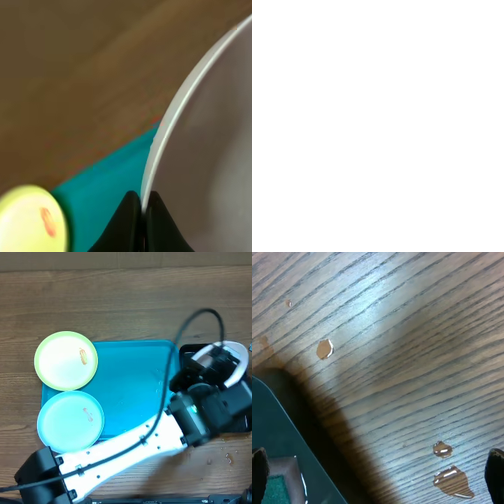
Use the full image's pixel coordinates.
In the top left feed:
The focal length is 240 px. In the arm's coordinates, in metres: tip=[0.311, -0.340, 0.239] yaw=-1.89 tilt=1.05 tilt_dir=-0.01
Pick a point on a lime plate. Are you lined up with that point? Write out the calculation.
Lime plate: at (24, 222)
Going straight down, the gripper lands at: (237, 238)
Gap right in the picture ≈ -0.358 m
Gap up in the picture ≈ 0.033 m
Picture right, in the arm's axes = (cos(yaw), sin(yaw)) = (cos(-1.89), sin(-1.89)) = (-0.314, -0.949)
Picture up, in the arm's axes = (-sin(yaw), cos(yaw)) = (0.949, -0.314)
Move = gap right * picture right + gap up * picture up = -0.358 * (-0.314, -0.949) + 0.033 * (0.949, -0.314) = (0.144, 0.329) m
Goal = tip + move = (0.311, -0.340) + (0.144, 0.329) = (0.455, -0.011) m
Length of the move = sqrt(0.144^2 + 0.329^2) = 0.359 m
Lined up (within 0.02 m)? 0.359 >= 0.02, so no
